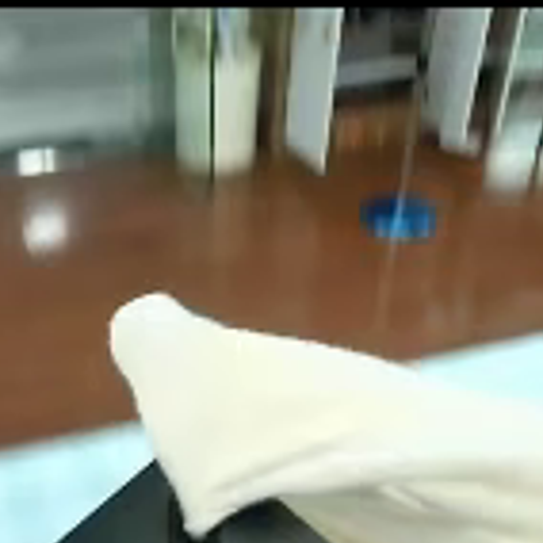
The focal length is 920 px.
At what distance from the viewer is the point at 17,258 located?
128.4 centimetres

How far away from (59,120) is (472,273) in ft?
2.313

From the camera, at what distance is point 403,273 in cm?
130.8

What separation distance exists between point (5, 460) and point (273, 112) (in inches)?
33.15

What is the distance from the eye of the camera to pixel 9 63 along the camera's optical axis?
143.2 centimetres

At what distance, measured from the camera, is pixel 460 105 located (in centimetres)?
165.7

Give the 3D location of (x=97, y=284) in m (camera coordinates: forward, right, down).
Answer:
(1.241, -0.236, 0.018)

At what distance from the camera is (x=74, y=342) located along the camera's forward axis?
1.132 m

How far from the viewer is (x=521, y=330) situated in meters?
1.213

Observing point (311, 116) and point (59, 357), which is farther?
point (311, 116)

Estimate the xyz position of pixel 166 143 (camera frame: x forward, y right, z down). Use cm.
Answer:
(160.5, -18.2, -22.2)

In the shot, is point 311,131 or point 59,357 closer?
point 59,357

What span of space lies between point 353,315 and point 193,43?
1.711ft

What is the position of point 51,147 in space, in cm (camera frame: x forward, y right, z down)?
(153.3, -36.7, -20.8)

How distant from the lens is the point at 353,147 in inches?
64.16

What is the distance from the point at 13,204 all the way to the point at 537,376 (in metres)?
0.805

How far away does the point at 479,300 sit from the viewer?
1264 mm

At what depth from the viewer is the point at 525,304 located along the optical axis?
4.149 ft

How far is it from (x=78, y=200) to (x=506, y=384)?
27.67 inches

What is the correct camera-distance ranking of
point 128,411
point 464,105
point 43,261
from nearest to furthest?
point 128,411, point 43,261, point 464,105

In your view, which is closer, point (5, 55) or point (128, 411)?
point (128, 411)

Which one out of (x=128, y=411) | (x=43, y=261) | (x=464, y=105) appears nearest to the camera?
(x=128, y=411)

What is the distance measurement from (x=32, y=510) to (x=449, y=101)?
109.4 cm
